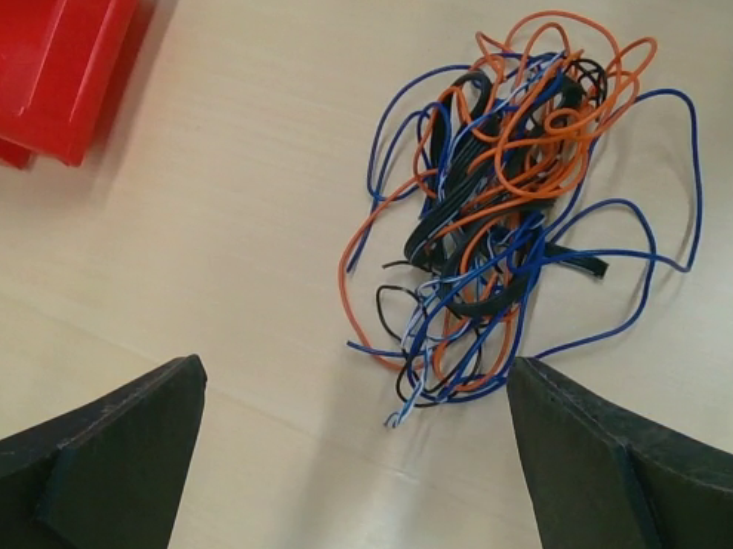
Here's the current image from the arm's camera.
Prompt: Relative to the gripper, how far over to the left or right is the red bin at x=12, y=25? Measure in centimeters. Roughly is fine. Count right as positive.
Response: -19

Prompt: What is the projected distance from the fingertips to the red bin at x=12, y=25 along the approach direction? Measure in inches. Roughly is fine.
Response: 9

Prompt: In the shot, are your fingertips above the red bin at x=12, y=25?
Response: no

